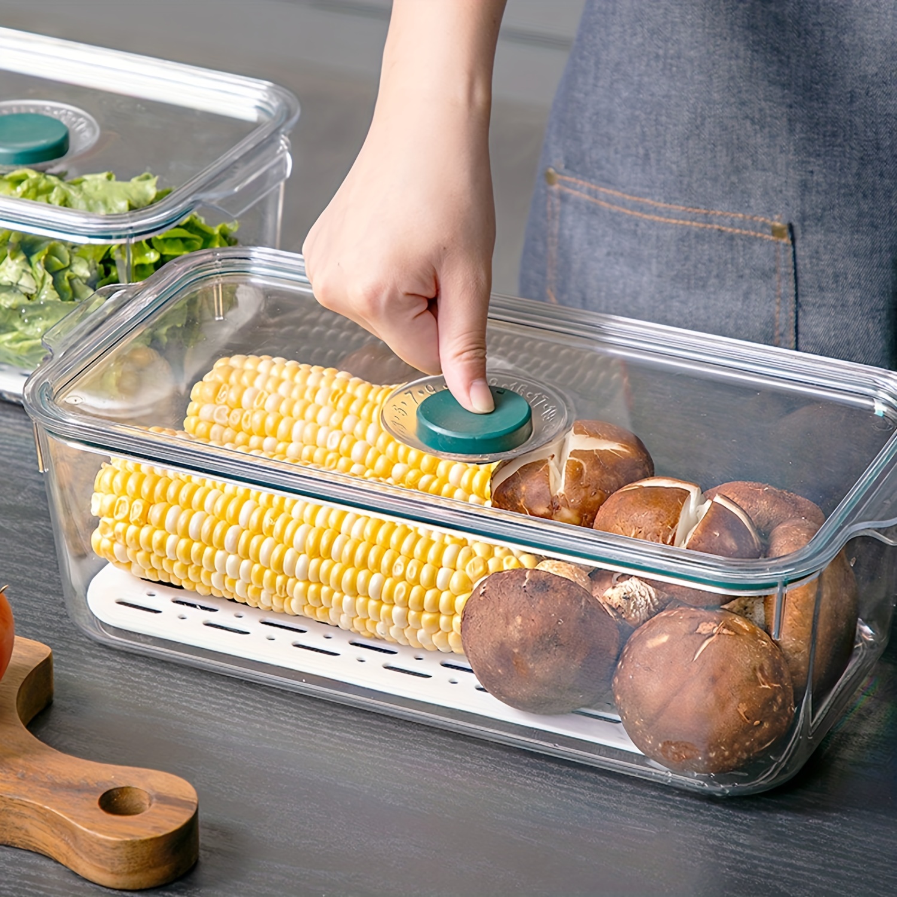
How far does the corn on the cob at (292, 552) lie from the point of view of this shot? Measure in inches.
Looks like 26.1 in.
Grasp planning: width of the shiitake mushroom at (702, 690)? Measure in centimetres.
That'd be about 5.8 cm.
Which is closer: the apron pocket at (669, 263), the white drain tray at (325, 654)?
That would be the white drain tray.
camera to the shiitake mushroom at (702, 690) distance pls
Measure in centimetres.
That's 60.5 cm.
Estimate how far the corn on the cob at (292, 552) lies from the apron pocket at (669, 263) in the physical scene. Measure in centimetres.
Roughly 34.4 cm.
